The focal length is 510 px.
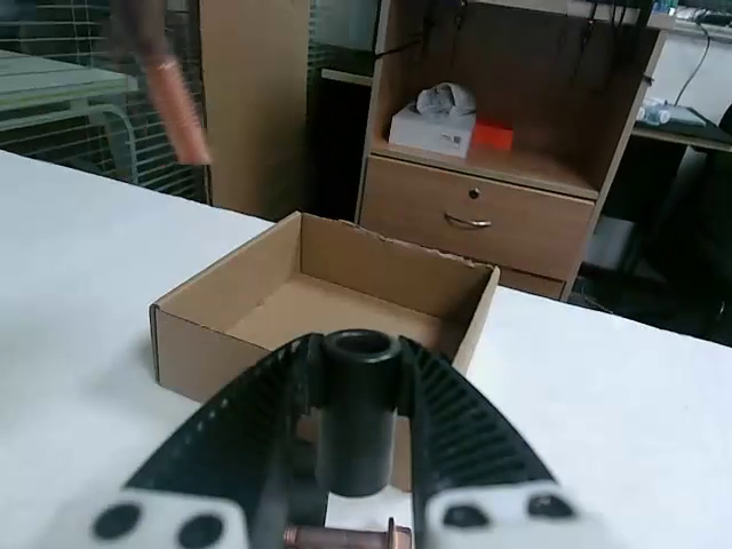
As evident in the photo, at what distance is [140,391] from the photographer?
275 millimetres

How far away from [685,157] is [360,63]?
1.055m

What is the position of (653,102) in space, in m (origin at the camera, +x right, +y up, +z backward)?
(0.776, 0.483, -1.449)

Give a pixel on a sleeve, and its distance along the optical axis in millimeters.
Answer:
(358, 402), 121 millimeters

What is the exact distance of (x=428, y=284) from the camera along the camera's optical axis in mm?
368

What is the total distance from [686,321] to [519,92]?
1067 millimetres

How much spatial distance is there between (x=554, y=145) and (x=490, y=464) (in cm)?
131.9

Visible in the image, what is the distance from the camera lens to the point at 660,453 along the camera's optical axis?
0.950 ft

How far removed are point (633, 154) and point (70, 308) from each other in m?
1.666

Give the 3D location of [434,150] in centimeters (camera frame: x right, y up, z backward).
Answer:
(13.2, 28.3, -117.4)

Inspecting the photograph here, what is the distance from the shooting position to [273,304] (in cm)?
36.1

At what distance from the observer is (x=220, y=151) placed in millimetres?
1204

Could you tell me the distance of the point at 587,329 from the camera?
0.395 m

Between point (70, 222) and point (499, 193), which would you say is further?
point (499, 193)

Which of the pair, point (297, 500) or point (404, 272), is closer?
point (297, 500)

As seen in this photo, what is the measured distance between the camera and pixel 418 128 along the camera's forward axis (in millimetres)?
1166

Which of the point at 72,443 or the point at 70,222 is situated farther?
the point at 70,222

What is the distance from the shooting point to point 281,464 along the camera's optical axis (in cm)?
9.3
